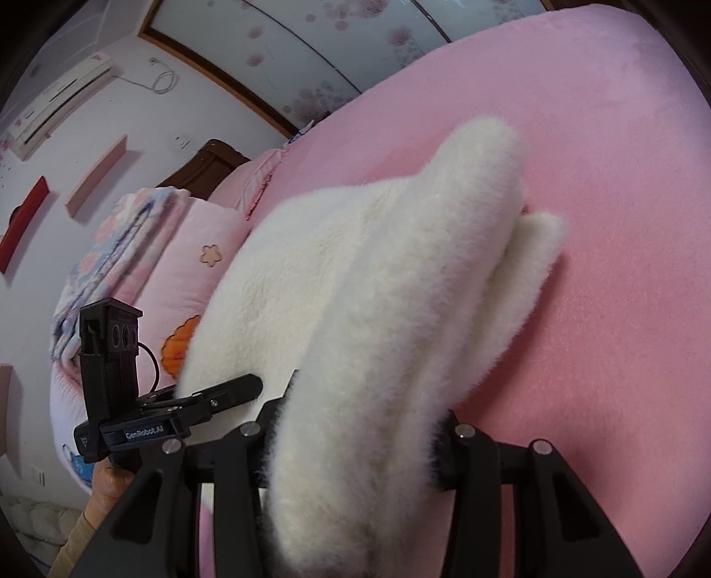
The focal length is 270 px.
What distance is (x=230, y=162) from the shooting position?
127.7 centimetres

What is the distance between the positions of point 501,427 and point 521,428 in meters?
0.012

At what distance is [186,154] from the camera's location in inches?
47.41

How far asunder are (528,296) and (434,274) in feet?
0.253

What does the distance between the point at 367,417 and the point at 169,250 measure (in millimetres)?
745

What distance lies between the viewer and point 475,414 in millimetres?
130

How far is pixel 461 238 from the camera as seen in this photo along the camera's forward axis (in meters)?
0.079

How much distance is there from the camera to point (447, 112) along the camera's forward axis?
0.328 meters

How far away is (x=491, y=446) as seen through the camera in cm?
6.7

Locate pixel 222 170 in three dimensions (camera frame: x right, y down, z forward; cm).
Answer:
(-76.0, -75.5, 126.6)

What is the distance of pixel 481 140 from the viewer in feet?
0.293

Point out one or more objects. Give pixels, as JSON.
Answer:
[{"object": "bed", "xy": [599, 222]}, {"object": "folded floral blanket", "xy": [111, 248]}, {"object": "white fluffy garment", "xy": [355, 276]}]

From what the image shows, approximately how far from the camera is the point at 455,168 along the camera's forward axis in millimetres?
88

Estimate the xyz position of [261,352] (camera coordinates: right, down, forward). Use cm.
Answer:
(-7.2, 3.6, 19.5)

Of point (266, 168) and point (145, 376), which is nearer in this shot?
point (145, 376)

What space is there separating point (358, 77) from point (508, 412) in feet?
6.259

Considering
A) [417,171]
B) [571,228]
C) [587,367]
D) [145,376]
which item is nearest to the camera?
[587,367]
